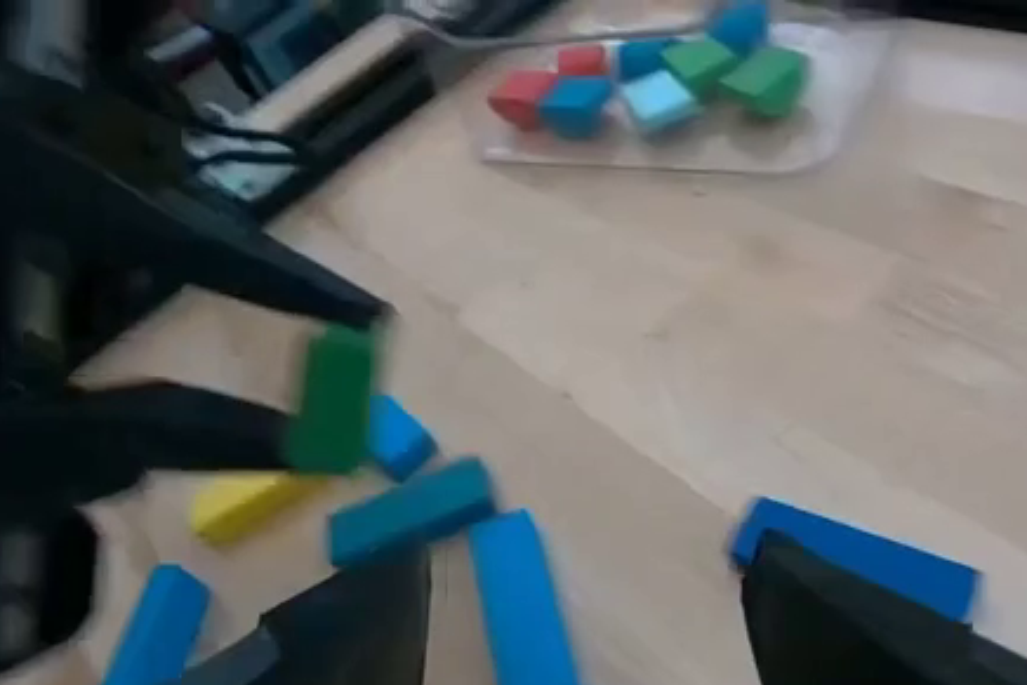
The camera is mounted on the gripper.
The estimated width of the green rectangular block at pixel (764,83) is 3.6 centimeters.
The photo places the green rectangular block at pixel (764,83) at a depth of 39.1 centimeters.
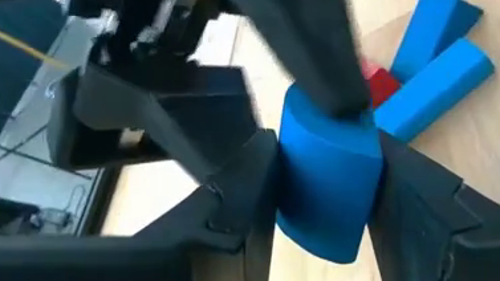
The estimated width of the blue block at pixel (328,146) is 1.9 centimeters.
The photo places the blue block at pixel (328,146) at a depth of 8.5 centimeters.
